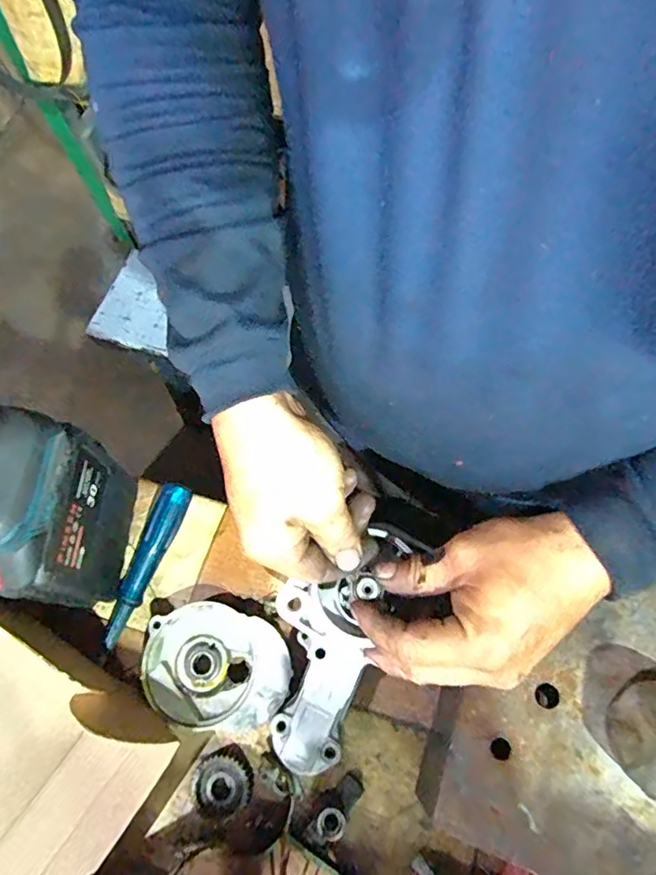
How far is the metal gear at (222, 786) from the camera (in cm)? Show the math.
Opposite edges: (224, 746), (224, 818)
True span ≈ 5.2 cm
Span in the image = 818 − 746 = 72 px
Focal length ≈ 530 px
Depth = focal length × true span / span in the image = 530 × 5.2 / 72 = 38.3 cm
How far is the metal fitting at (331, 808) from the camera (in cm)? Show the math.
Opposite edges: (354, 770), (317, 846)
True span ≈ 6.0 cm
Span in the image = √((354 − 317)² + (846 − 770)²) = 85 px
Depth = focal length × true span / span in the image = 530 × 6.0 / 85 = 37.4 cm
